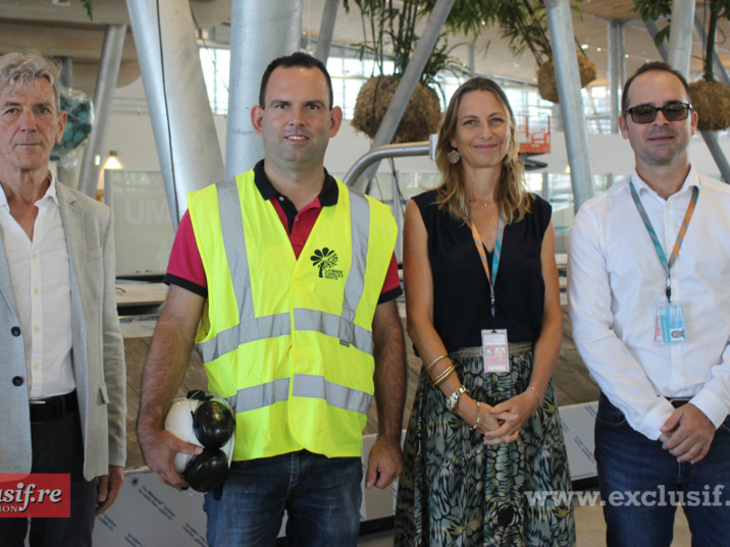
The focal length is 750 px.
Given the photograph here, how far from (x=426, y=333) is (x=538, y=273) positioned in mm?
400

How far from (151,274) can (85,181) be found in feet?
9.00

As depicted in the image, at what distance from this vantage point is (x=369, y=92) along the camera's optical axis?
227 inches

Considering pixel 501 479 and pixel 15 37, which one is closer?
pixel 501 479

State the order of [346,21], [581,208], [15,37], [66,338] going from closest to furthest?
[66,338]
[581,208]
[15,37]
[346,21]

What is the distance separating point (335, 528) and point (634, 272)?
3.84ft

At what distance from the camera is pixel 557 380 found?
4783 mm

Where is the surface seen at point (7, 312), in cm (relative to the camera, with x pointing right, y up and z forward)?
(-93, -10, 192)

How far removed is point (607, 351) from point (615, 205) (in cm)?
48

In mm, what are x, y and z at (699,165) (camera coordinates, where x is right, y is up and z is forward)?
(8972, 2899, 20336)

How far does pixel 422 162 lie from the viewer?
16349 mm

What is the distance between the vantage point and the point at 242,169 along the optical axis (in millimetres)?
3026

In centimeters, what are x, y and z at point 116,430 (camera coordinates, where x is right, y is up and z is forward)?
(-75, -48, 224)

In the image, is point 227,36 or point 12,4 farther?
point 227,36

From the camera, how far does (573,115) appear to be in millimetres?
6594

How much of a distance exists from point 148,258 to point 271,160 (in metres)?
12.9

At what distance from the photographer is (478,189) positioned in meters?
2.38

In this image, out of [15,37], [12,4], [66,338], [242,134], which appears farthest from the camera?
[15,37]

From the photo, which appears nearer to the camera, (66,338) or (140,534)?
(66,338)

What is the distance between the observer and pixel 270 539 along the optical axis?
6.26 feet

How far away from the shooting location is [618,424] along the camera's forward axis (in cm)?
231

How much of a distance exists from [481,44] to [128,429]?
19647 mm

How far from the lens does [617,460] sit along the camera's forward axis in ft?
7.58
